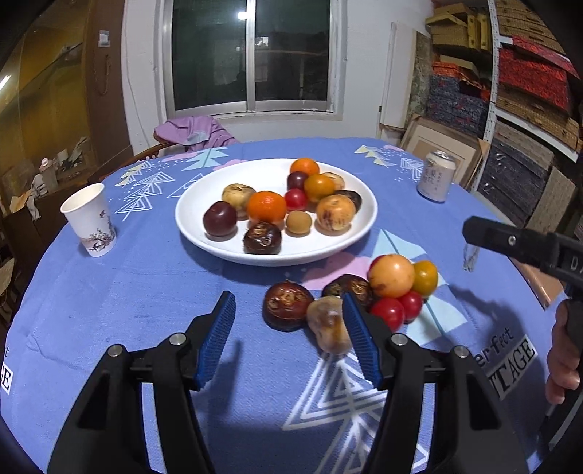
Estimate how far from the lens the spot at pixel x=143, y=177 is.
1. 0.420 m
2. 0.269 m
1.
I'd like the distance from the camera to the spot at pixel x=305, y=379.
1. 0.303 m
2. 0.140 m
2.
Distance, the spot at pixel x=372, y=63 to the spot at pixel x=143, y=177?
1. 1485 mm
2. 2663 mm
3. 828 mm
1.
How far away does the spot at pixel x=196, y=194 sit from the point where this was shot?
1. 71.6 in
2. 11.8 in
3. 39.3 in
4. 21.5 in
2.
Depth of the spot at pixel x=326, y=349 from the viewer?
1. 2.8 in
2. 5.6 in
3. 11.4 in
2.
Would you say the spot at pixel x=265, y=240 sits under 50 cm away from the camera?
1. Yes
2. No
1.
